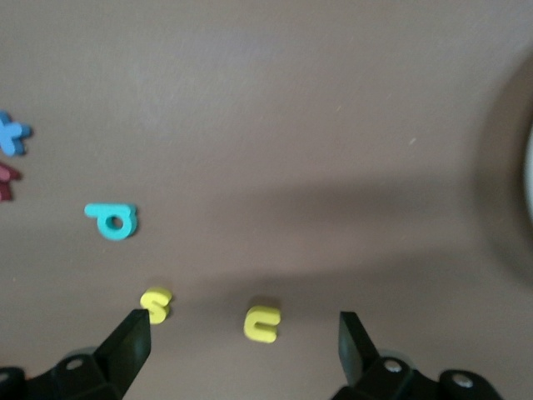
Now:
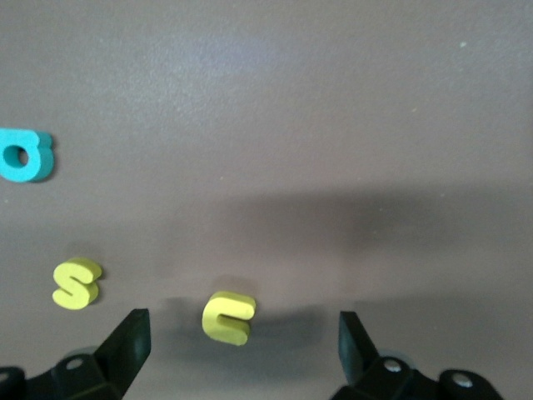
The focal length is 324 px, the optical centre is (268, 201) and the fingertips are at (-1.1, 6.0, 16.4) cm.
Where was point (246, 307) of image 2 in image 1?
[274, 317]
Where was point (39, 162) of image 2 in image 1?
[130, 225]
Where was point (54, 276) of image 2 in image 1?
[141, 301]
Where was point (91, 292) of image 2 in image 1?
[166, 311]
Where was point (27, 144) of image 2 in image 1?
[123, 215]
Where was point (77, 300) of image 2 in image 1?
[157, 317]
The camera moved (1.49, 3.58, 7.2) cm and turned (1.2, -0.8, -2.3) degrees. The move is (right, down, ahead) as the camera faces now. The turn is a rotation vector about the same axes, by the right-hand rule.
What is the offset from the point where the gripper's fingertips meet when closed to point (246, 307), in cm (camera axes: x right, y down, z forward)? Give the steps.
Same point in image 1: (274, 317)
Lens distortion: small
With the camera's turn undone = (274, 317) rotated by (-1.2, 0.8, 2.3) degrees = (274, 325)
Parallax in x = 274 - 246 = 28 px
Pixels from centre = 274 - 268 = 6 px
Depth = (focal length * move right - pixels from centre * move ahead) / parallax = (324 * 1.49 - 6 * 7.2) / 28 = (482.76 - 43.2) / 28 = 439.56 / 28 = 15.7 cm
Right of the camera = (x - centre x) * depth / focal length = (246 - 268) * 15.7 / 324 = -1.1 cm
Down from the camera = (y - centre y) * depth / focal length = (307 - 201) * 15.7 / 324 = 5.1 cm
From the fingertips = (right, down, depth) - fingertips = (-1.1, 5.1, 15.7) - (-1.1, 6.0, 16.4) = (0.0, -0.9, -0.7) cm
Between the fingers? yes
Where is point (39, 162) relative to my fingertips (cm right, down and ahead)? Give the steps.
Same point in image 1: (130, 225)
Lens distortion: small
With the camera's turn undone = (130, 225) rotated by (-1.2, 0.8, 2.3) degrees = (134, 226)
Parallax in x = 134 - 39 = 95 px
Pixels from centre = 134 - 268 = -134 px
Depth = (focal length * move right - pixels from centre * move ahead) / parallax = (324 * 1.49 - (-134) * 7.2) / 95 = (482.76 - (-964.8)) / 95 = 1447.56 / 95 = 15.2 cm
Right of the camera: about -10.9 cm
Down from the camera: about -1.9 cm
From the fingertips = (right, down, depth) - fingertips = (-10.9, -1.9, 15.2) - (-1.1, 6.0, 16.4) = (-9.8, -7.9, -1.2) cm
Between the fingers? no
